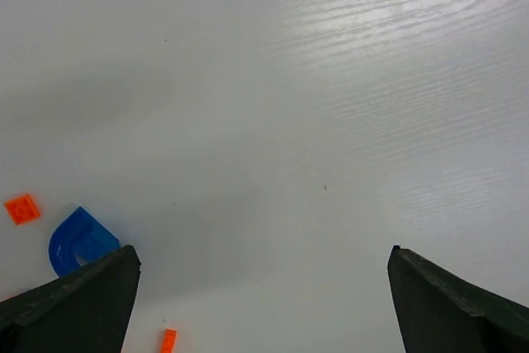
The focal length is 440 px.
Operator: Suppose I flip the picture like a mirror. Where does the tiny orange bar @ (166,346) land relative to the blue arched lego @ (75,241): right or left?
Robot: Left.
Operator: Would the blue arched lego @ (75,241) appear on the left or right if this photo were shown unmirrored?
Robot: Left.
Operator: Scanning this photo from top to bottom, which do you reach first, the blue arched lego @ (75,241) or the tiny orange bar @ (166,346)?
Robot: The blue arched lego.
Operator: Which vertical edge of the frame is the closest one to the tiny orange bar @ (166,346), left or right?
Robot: Left.
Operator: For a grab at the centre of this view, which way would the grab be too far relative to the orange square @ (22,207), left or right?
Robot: Right.
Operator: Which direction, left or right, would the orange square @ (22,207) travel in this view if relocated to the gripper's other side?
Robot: Right.
